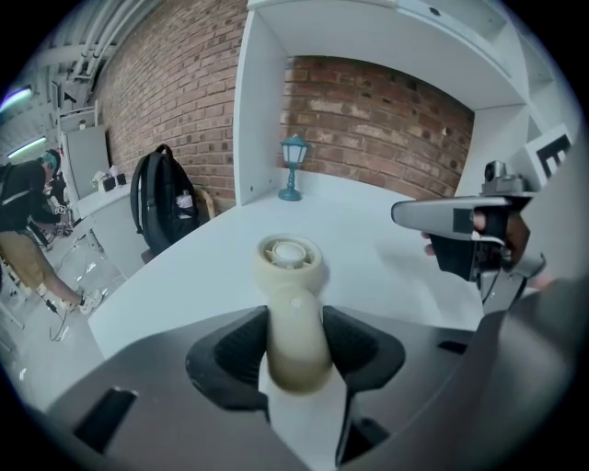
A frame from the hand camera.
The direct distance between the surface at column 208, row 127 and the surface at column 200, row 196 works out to 367 mm.
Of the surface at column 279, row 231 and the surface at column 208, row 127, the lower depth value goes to the surface at column 279, row 231.
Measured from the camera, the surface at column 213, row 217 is 665 mm away.
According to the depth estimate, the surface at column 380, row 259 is 250 mm from the camera.
